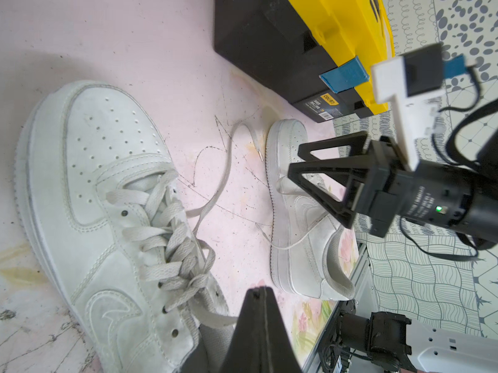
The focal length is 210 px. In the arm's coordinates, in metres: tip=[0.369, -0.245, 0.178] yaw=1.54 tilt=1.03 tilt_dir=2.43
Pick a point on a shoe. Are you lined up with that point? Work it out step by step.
Shoe: pixel (118, 250)
Where the gripper would land, going straight down: (189, 282)
Error right in the image ≈ -0.035 m
Error up in the image ≈ 0.019 m
Image right, in the arm's axes = (cos(yaw), sin(yaw)) = (cos(1.54), sin(1.54)) = (0.031, 1.000)
Image up, in the arm's axes = (-sin(yaw), cos(yaw)) = (-1.000, 0.031)
Move = error right × image right + error up × image up = -0.035 × (0.031, 1.000) + 0.019 × (-1.000, 0.031) = (-0.020, -0.034) m
Goal = tip + move = (0.369, -0.245) + (-0.020, -0.034) = (0.349, -0.279) m
Distance to move = √((-0.020)² + (-0.034)²) = 0.039 m
Lined up (within 0.02 m)? 0.039 ≥ 0.02, so no
